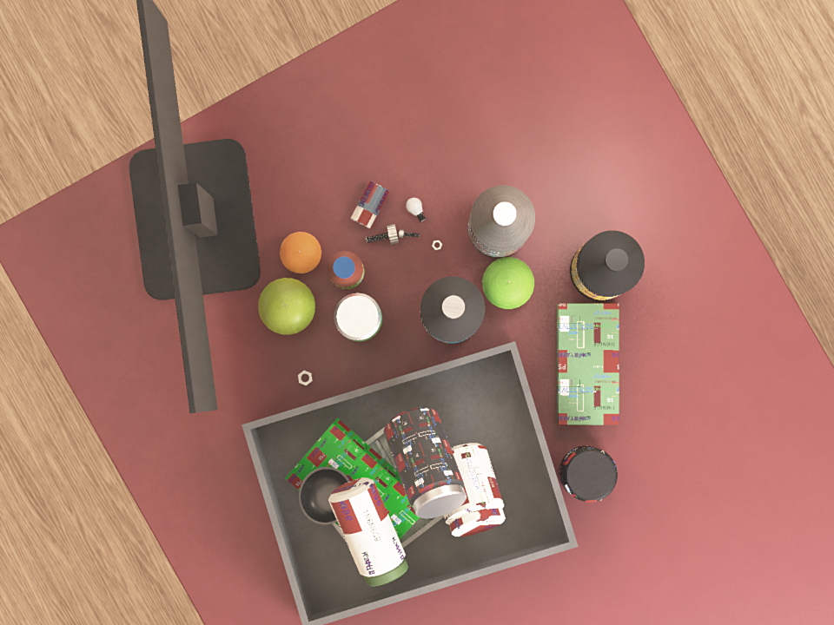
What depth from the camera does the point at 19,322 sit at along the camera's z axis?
441.4 centimetres

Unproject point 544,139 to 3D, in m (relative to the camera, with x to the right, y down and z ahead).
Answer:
(0.185, -0.251, 3.630)

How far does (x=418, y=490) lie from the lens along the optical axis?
3.42 m

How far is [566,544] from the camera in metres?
3.49

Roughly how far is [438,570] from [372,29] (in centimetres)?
79.0

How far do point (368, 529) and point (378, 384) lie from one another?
20.4cm

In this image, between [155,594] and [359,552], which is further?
[155,594]

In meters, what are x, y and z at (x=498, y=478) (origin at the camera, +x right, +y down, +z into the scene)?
(0.117, 0.240, 3.613)

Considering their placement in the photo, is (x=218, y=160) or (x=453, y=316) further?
(x=218, y=160)

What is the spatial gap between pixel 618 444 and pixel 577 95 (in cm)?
51.0

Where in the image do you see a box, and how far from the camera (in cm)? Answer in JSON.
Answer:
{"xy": [587, 364], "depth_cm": 358.2}

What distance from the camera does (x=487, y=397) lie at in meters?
3.62

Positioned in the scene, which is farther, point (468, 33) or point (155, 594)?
point (155, 594)

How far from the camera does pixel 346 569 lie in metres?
3.61

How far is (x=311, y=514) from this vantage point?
3536 mm

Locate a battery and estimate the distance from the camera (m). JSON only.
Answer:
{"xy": [370, 205], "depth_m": 3.594}

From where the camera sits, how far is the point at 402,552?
11.432 feet

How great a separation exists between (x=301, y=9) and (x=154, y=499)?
3.807 ft

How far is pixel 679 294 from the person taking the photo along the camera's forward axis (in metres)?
3.62
